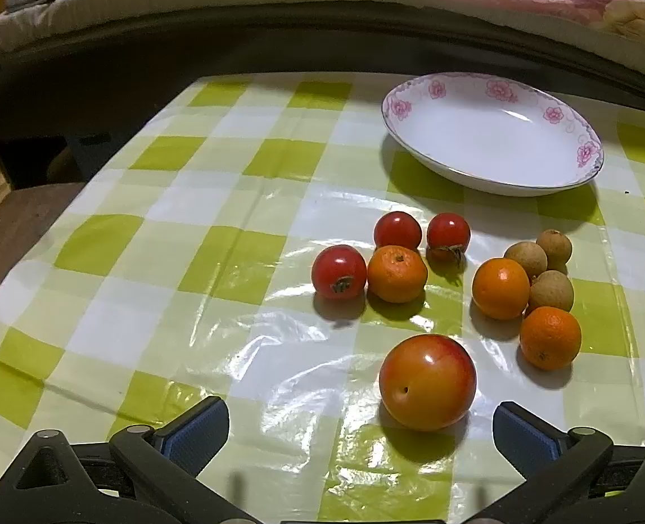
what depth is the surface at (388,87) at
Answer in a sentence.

That's 407 millimetres.

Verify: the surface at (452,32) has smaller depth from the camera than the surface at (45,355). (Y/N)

N

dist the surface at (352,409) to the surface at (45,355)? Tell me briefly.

~189 millimetres

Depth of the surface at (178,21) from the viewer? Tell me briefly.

441 millimetres, roughly.

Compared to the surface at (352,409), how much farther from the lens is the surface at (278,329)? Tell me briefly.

by 33 millimetres

